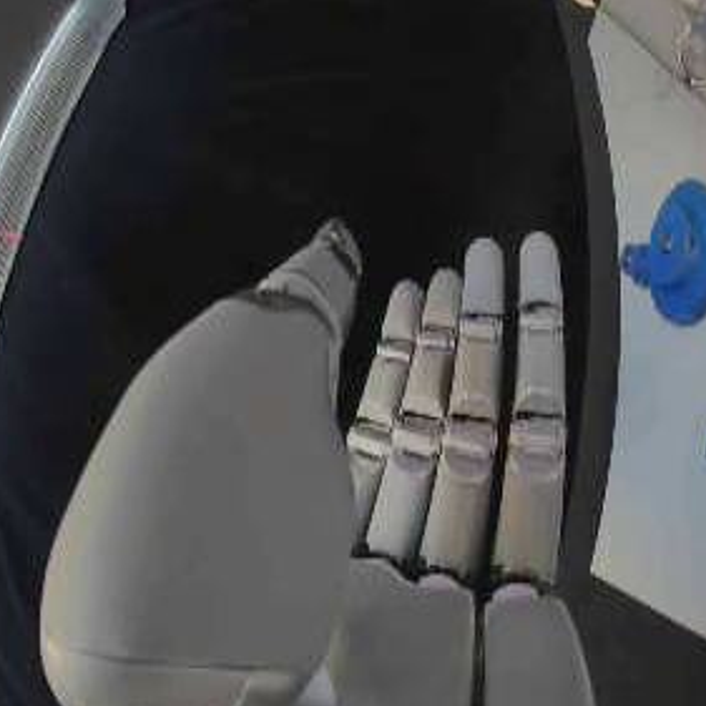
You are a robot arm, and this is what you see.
Operator: Does point (86, 21) appear closer to the camera than point (237, 94) in this picture?
Robot: no
Operator: Does point (126, 164) appear closer to the camera than point (26, 511) in this picture?
Robot: no
Operator: Does point (16, 390) appear closer to the camera than point (129, 89) in this picture?
Robot: yes
Operator: Depth reading at point (21, 518)?
Robot: 20.8in from the camera.
